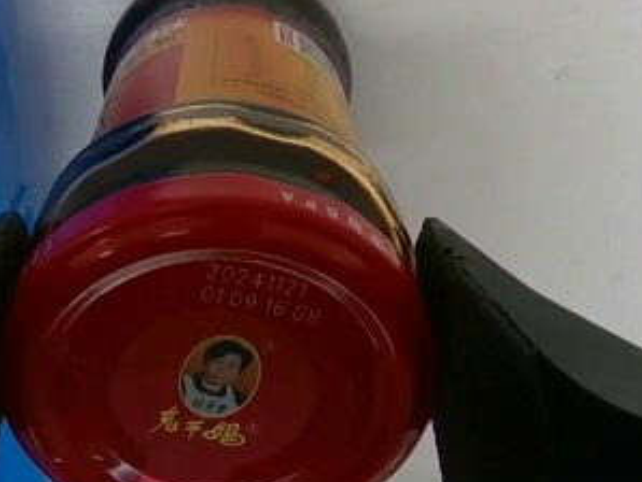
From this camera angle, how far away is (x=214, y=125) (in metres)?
0.126

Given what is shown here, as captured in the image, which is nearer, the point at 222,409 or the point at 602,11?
the point at 222,409

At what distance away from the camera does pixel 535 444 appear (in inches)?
1.34

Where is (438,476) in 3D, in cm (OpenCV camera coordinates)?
(0.5, 1.0, 3.8)

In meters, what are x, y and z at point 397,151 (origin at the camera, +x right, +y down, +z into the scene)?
(0.024, -0.029, 0.270)

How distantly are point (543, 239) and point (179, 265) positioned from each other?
20.9cm

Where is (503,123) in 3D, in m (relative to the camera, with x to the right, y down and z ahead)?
(0.057, -0.037, 0.269)

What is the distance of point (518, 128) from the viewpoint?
271 mm

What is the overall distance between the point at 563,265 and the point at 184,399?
0.211 m

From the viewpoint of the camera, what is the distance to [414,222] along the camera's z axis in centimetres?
28.5

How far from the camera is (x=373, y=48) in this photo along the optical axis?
251mm

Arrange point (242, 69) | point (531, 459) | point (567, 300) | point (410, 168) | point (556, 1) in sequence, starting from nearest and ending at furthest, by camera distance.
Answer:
1. point (531, 459)
2. point (242, 69)
3. point (556, 1)
4. point (410, 168)
5. point (567, 300)

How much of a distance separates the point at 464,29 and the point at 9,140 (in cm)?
13.5

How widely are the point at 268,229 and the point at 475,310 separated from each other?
29 mm

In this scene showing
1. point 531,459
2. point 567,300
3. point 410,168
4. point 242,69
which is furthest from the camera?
point 567,300

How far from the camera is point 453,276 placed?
0.412 feet

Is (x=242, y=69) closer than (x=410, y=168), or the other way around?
(x=242, y=69)

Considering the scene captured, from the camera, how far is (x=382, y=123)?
0.264m

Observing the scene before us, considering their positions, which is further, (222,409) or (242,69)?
(242,69)

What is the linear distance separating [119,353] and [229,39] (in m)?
0.080

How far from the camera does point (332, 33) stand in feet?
0.760

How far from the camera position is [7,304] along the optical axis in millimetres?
125

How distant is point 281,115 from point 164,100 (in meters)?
0.020
